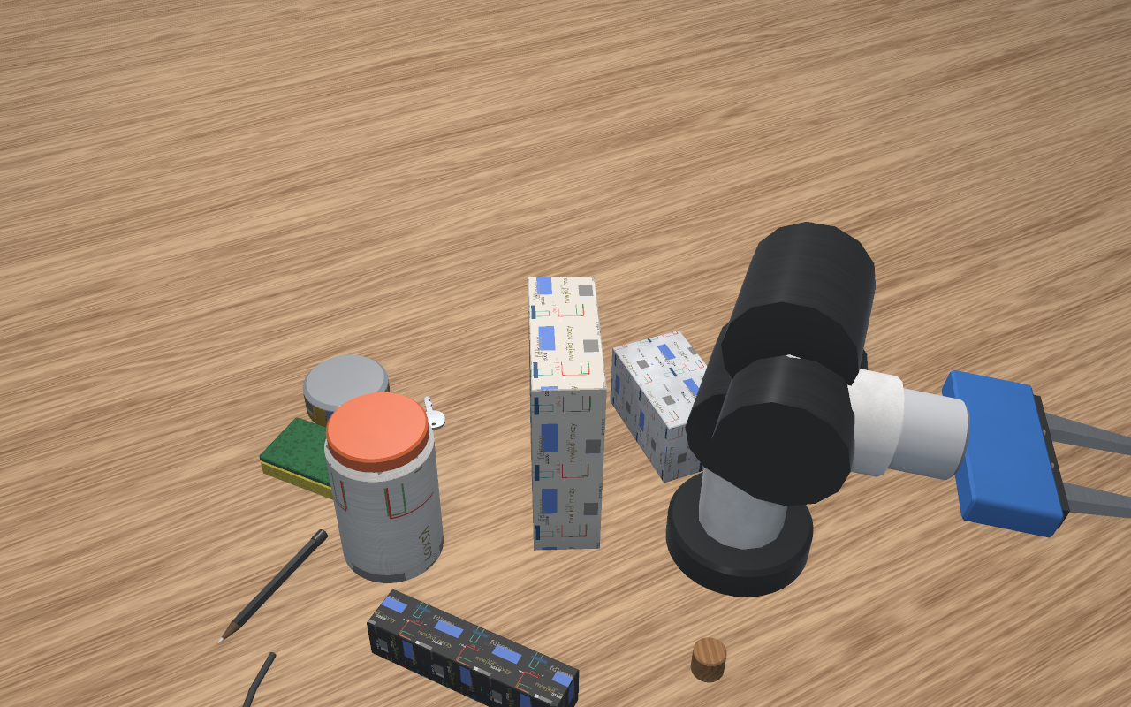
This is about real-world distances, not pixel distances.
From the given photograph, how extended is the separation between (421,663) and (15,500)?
17.24 inches

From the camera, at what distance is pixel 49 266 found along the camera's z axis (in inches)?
51.40

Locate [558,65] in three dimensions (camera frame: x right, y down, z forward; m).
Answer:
(-0.010, -0.452, 1.731)

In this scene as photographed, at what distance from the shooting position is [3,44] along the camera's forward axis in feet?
5.813

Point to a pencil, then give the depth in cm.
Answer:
(275,583), 93.9 cm

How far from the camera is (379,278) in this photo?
1293 mm

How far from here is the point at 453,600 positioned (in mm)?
938

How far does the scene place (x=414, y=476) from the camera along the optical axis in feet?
2.882

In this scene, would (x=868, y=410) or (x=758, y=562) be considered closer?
(x=868, y=410)

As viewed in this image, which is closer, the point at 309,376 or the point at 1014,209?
the point at 309,376

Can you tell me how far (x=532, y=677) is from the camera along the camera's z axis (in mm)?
833

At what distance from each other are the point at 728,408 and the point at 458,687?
0.315 meters

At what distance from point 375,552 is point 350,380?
0.236 meters

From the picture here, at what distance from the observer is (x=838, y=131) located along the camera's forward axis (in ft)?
5.172

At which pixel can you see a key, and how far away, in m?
[434,415], 1.109 m

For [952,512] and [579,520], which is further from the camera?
[952,512]

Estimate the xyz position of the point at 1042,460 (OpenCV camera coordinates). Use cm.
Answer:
(33.7, 7.6, 77.9)

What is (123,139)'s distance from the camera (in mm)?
1540

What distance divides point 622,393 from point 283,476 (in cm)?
33.6
